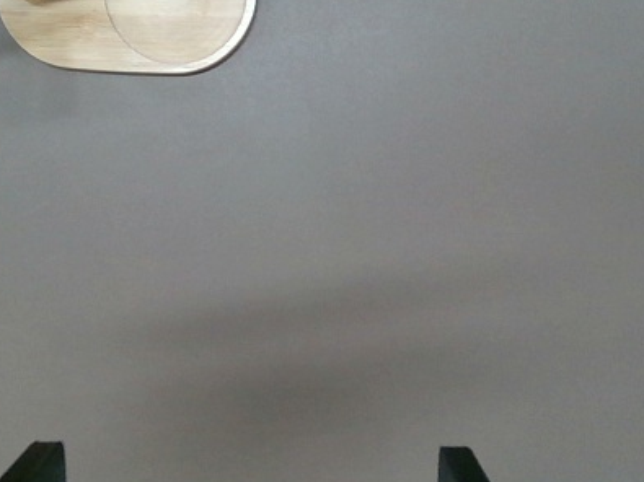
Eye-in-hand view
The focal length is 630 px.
**Question:** What's the depth of point (450, 437) in this frame, in millimetres? No need to be exact.
**Answer:** 591 millimeters.

**Question:** Say how far point (605, 466) is from point (589, 254). Use millimetres. No need to be exact.
**Answer:** 201 millimeters.

**Question:** Estimate, in the real 3D scene, the distance from point (18, 28) to point (551, 347). Use millimetres. No need to be exact.
**Answer:** 542 millimeters.

